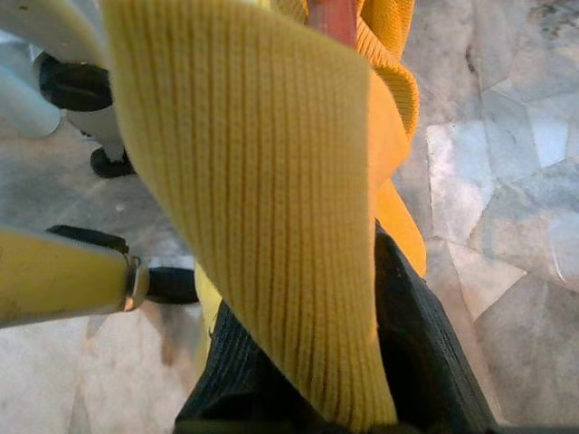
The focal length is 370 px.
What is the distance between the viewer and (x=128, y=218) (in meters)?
0.72

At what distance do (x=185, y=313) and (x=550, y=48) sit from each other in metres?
1.10

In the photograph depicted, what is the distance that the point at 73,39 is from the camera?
1.178ft

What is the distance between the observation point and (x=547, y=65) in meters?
0.93

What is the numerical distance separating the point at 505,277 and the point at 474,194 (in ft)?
0.62

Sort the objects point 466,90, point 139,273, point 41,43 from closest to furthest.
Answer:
point 41,43 → point 139,273 → point 466,90

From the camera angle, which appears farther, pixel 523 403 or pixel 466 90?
pixel 466 90

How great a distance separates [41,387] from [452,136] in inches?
38.70

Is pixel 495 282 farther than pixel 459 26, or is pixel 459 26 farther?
pixel 459 26

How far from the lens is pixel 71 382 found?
2.160ft

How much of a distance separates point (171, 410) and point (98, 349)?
0.575 ft

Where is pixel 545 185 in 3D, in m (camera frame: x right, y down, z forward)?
(0.591, -0.066, 0.846)

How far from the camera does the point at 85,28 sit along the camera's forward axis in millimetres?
359

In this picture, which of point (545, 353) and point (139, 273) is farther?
point (545, 353)

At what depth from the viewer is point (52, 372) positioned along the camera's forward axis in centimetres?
66.0

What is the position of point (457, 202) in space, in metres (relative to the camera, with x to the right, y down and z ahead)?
(0.371, -0.025, 0.812)

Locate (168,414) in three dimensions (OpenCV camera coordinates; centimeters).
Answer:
(-22.1, 36.4, 66.0)

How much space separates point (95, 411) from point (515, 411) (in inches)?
31.33

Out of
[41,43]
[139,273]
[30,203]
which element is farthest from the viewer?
[30,203]

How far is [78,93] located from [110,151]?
259 millimetres

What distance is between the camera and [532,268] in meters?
0.79

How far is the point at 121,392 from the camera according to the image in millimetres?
662

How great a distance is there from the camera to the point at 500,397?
723 millimetres
